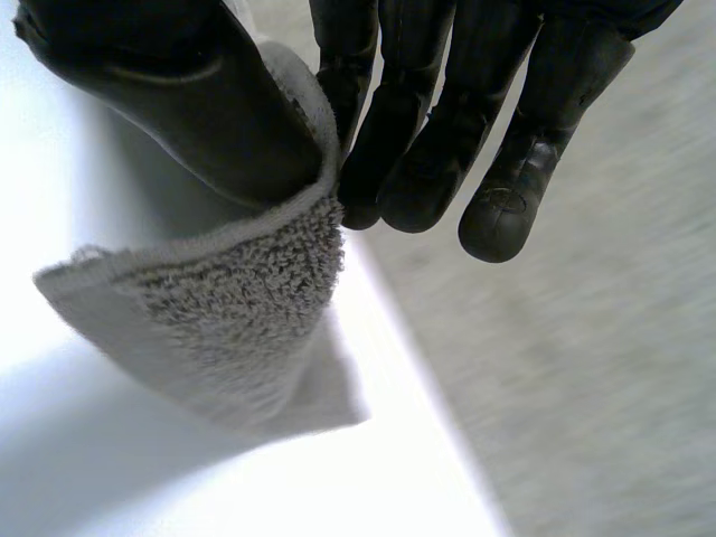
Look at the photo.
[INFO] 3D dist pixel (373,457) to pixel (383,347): 0.15 meters
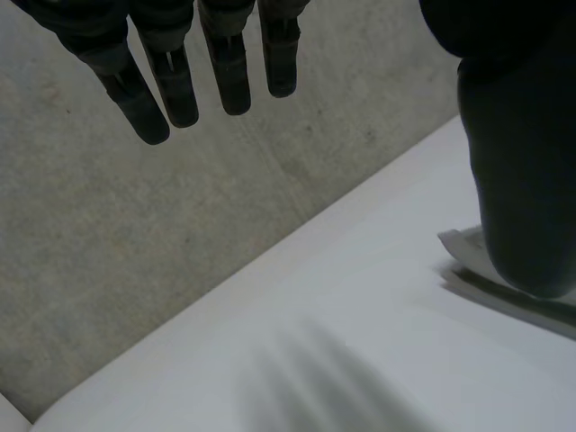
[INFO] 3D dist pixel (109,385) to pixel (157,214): 0.27 meters
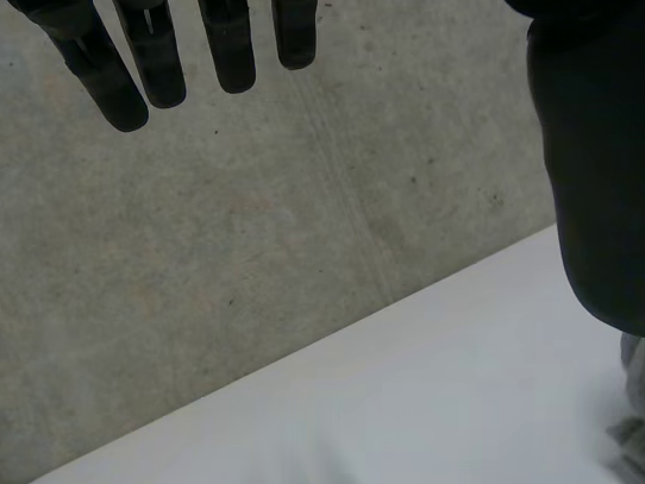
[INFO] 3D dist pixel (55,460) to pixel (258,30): 0.62 meters
